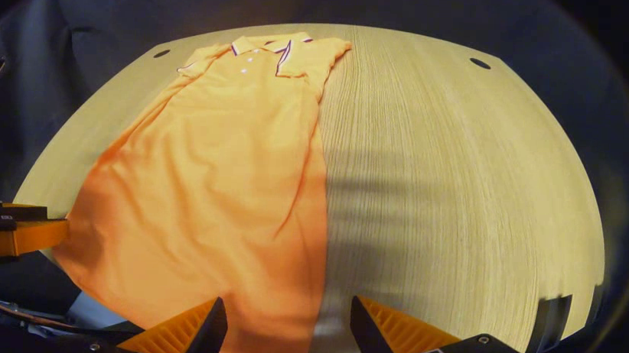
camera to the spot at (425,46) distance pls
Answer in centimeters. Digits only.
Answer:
46.7
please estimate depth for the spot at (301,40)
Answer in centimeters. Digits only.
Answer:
40.9
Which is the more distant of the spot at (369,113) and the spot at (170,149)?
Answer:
spot at (369,113)
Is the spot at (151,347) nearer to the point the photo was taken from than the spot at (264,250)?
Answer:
Yes
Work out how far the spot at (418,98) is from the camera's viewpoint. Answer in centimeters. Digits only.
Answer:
28.8
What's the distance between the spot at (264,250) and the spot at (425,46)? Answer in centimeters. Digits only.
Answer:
60.2
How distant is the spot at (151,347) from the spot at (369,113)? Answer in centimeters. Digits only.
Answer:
28.4
